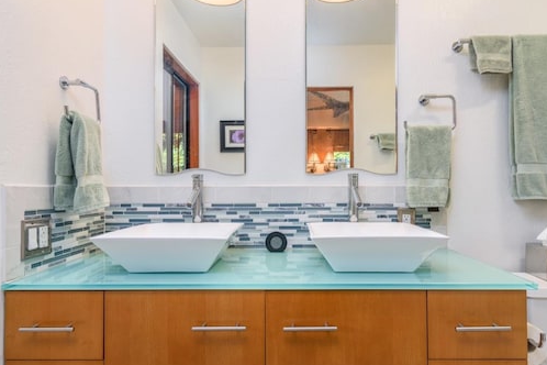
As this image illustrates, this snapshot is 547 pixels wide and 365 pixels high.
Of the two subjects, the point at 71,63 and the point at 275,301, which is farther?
the point at 71,63

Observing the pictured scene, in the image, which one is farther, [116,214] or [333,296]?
[116,214]

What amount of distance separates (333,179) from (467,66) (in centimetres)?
84

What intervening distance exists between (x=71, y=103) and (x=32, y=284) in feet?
2.48

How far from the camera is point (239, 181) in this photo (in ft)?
5.49

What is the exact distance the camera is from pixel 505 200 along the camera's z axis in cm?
157

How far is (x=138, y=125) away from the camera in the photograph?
1700 mm

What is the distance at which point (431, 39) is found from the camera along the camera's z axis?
163cm

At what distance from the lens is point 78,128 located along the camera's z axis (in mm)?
1321

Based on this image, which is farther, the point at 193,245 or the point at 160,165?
the point at 160,165

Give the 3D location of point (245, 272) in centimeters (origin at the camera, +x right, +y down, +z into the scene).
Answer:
(-10, 32, 119)

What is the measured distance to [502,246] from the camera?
5.13 ft

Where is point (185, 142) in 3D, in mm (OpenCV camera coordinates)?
(-429, -194, 1688)

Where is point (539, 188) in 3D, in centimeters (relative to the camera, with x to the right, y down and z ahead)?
(119, 3, 146)

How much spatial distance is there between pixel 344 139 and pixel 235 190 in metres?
0.58

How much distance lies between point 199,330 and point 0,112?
0.89 meters

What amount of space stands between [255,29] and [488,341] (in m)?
1.58

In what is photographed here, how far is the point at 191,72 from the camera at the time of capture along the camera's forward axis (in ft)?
5.56

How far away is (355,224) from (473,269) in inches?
20.0

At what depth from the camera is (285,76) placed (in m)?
1.66

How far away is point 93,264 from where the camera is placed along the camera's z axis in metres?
1.35
